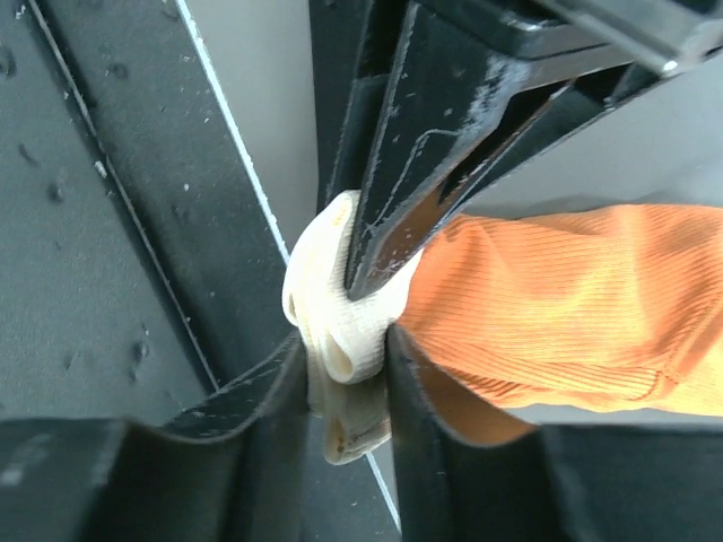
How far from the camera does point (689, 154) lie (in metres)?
0.196

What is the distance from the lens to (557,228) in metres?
0.163

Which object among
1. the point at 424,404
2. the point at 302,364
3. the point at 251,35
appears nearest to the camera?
the point at 424,404

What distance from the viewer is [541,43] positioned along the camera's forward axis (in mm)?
62

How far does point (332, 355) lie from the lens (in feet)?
0.401

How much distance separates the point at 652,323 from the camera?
0.157 metres

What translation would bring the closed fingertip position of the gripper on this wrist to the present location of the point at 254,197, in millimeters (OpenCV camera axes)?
(-33, -47, 2)

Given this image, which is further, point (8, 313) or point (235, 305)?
point (235, 305)

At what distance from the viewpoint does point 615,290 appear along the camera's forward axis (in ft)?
0.512

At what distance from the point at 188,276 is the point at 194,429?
0.092m

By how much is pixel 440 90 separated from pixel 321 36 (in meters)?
0.036

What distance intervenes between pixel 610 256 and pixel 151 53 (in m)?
0.169

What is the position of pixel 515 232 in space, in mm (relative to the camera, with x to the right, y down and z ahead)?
(55, -15, 158)

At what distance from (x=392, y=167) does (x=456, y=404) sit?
48mm

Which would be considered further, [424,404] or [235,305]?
[235,305]

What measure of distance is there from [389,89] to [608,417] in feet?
0.598

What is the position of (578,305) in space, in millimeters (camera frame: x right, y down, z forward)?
(75, 11, 153)

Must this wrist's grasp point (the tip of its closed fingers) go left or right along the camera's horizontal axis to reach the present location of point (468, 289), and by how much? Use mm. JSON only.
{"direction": "right", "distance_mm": 40}

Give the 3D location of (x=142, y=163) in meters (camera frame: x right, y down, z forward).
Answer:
(-0.071, -0.036, 0.143)

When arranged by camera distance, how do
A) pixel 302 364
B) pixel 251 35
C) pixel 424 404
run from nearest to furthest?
pixel 424 404 → pixel 302 364 → pixel 251 35

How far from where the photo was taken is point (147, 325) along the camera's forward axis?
133 mm

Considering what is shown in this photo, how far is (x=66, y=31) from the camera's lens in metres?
0.131

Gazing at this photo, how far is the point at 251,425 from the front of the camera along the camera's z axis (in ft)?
0.229

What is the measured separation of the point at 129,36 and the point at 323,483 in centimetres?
16.6

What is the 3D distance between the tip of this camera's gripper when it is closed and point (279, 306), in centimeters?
2.6

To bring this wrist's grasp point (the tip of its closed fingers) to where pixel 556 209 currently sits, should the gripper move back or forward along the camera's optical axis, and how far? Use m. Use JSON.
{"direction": "forward", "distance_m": 0.028}

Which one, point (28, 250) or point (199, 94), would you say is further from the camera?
point (199, 94)
